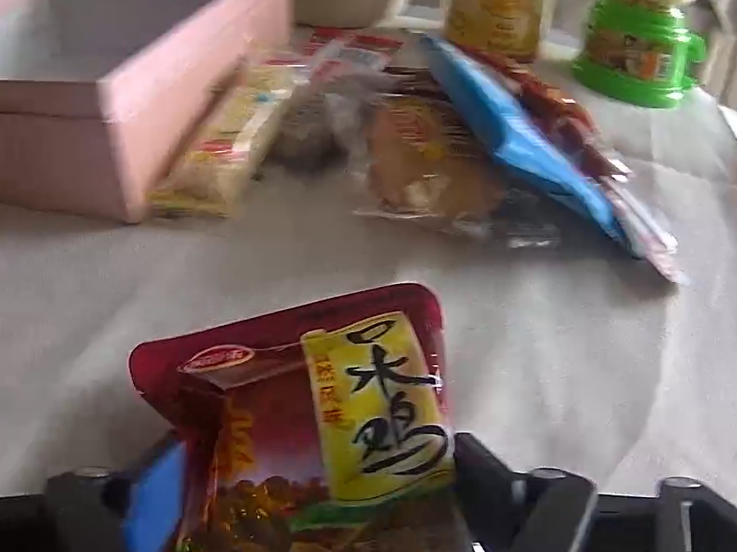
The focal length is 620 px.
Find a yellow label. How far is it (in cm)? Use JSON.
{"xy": [327, 426], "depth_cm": 13.4}
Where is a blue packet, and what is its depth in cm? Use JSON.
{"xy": [524, 147], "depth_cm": 21.6}
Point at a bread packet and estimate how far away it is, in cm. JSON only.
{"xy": [426, 163], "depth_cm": 24.1}
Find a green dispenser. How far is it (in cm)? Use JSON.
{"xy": [639, 7], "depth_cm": 33.8}
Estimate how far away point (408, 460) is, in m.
0.127
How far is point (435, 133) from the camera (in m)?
0.253
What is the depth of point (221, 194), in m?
0.255
